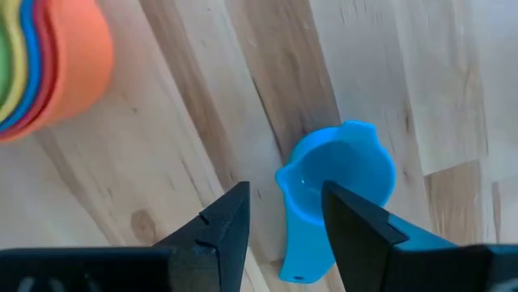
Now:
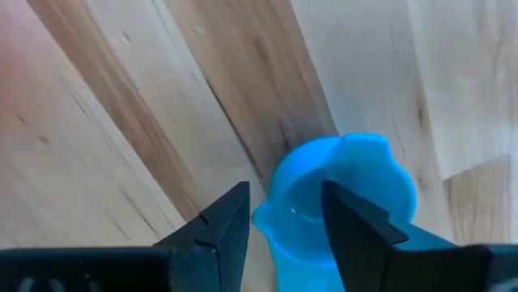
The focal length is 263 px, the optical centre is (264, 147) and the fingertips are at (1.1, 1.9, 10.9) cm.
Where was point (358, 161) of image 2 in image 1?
[355, 141]
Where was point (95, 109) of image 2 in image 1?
[172, 91]
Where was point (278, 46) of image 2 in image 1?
[305, 60]
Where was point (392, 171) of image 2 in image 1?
[379, 152]
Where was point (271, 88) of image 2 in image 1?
[297, 88]
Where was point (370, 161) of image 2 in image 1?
[363, 142]
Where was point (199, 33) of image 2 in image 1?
[252, 46]
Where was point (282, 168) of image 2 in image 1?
[298, 148]
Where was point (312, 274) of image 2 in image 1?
[319, 237]
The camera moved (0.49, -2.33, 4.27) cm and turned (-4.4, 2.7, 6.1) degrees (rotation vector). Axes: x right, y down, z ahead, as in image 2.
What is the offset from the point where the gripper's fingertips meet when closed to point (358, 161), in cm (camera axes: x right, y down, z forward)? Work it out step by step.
Match in image 1: (355, 141)
Lens distortion: small
Without the rotation = (355, 141) rotated by (4.4, -2.7, -6.1) degrees = (340, 112)
Parallax in y = 112 - 161 = -49 px
Pixels from centre = 112 - 147 = -35 px
Depth = (focal length * move down - pixels from centre * move ahead) / parallax = (263 * (-2.33) - (-35) * 4.27) / (-49) = (-612.79 - (-149.45)) / (-49) = -463.34 / (-49) = 9.5 cm
Right of the camera = (x - centre x) * depth / focal length = (358 - 264) * 9.5 / 263 = 3.4 cm
Down from the camera = (y - centre y) * depth / focal length = (161 - 147) * 9.5 / 263 = 0.5 cm
Offset = (right, down, depth) - fingertips = (3.4, 0.5, 9.5) - (1.1, 1.9, 10.9) = (2.3, -1.4, -1.4) cm
Between the fingers? maybe
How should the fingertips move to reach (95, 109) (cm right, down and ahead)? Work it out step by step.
Match in image 1: (172, 91)
Lens distortion: small
Without the rotation = (172, 91) rotated by (4.4, -2.7, -6.1) degrees = (149, 80)
Parallax in x = 149 - 95 = 54 px
Pixels from centre = 149 - 264 = -115 px
Depth = (focal length * move right - pixels from centre * move ahead) / parallax = (263 * 0.49 - (-115) * 4.27) / 54 = (128.87 - (-491.05)) / 54 = 619.92 / 54 = 11.5 cm
Right of the camera = (x - centre x) * depth / focal length = (95 - 264) * 11.5 / 263 = -7.4 cm
Down from the camera = (y - centre y) * depth / focal length = (109 - 147) * 11.5 / 263 = -1.7 cm
Offset = (right, down, depth) - fingertips = (-7.4, -1.7, 11.5) - (1.1, 1.9, 10.9) = (-8.5, -3.6, 0.6) cm
Between the fingers? no
